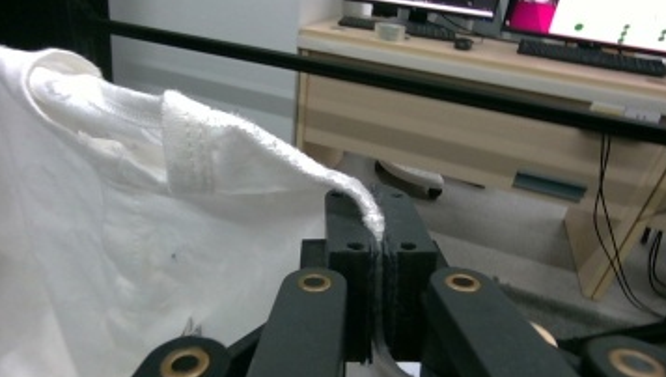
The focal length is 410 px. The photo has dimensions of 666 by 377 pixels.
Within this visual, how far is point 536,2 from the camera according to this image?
138.8cm

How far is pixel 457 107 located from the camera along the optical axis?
4.337 feet

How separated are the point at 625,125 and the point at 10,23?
1728 millimetres

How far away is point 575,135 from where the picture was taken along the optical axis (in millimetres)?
1221

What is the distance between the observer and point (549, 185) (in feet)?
4.342

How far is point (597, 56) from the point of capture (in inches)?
51.78

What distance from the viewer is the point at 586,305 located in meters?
1.395

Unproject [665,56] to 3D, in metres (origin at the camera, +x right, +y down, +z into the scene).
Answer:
(1.054, -0.418, 1.294)

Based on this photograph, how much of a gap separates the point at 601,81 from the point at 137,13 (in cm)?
159.4

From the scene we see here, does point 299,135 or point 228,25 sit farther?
point 299,135

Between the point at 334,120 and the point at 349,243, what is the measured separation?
57.10 inches

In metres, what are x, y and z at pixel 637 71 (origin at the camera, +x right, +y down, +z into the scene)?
(0.932, -0.358, 1.247)

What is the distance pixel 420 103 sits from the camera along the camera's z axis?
4.472ft

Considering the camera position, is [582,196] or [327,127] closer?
[582,196]

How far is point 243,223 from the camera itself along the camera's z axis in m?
0.156

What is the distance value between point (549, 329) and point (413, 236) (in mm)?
1442

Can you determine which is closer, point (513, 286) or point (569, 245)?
point (513, 286)

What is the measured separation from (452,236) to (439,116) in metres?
0.548

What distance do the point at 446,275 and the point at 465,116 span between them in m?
1.343

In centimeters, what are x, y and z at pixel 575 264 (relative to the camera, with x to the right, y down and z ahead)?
(93.8, 29.3, 157.1)

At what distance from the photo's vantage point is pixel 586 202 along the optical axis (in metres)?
1.302
